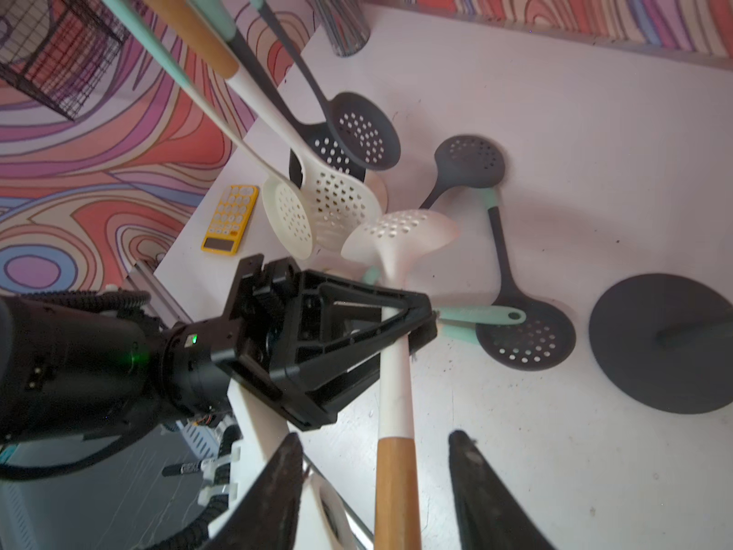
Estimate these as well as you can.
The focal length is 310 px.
Given the surface at (530, 487) and the surface at (350, 289), the farther one from the lens is the surface at (530, 487).
From the viewpoint of this photo, the skimmer at (400, 233) is 21.2 centimeters away.
Measured from the camera, the surface at (502, 478) is 35.8 centimeters away.
